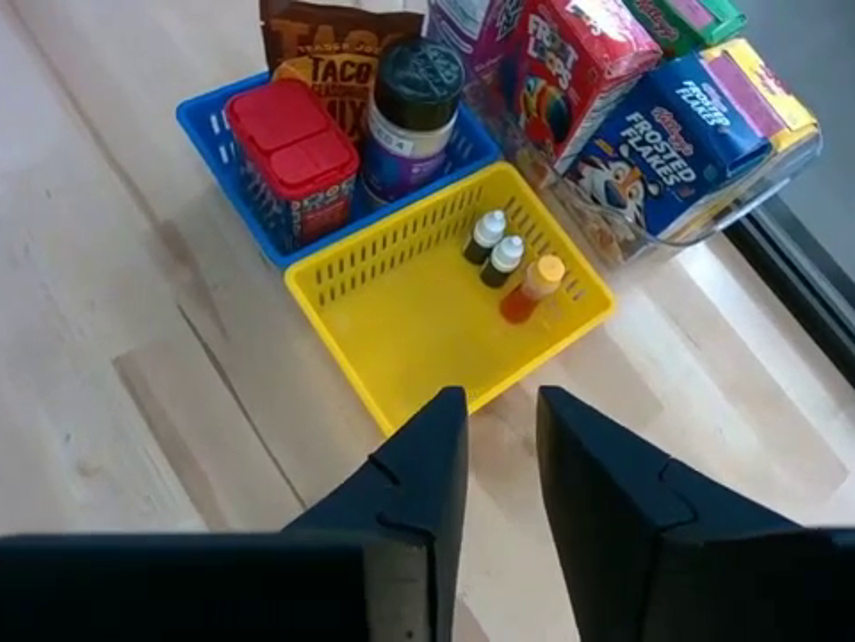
In image terms, is the yellow slatted plastic tray located at (396, 300) left of the end effector?

Yes

How much more forward travel do the fingers need to be level with the blue tray located at (471, 152)? Answer in meters. Just the number.

0.274

Depth reading at the yellow slatted plastic tray located at (396, 300)? Answer in meters. Just the number.

0.360

Relative to my fingertips, how far to the side is the blue tray located at (471, 152)? Answer in meters. Just the number. Count left as positive.

0.004

